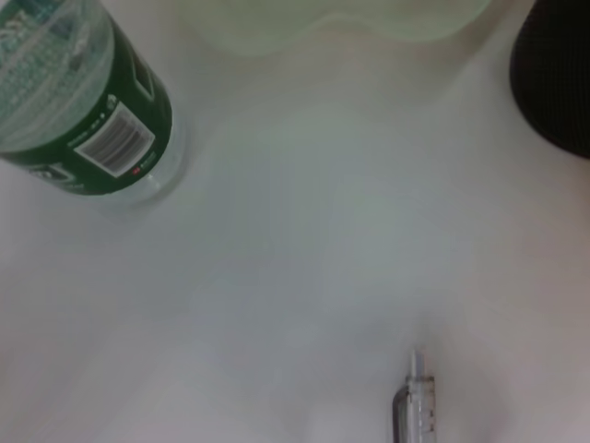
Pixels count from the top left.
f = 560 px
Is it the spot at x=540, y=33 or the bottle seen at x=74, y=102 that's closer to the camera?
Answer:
bottle seen at x=74, y=102
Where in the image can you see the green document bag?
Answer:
Not in this picture.
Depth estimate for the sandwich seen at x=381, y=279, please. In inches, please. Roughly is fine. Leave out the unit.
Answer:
No sandwich in view.
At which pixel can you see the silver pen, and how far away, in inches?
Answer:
x=412, y=411, 8 in
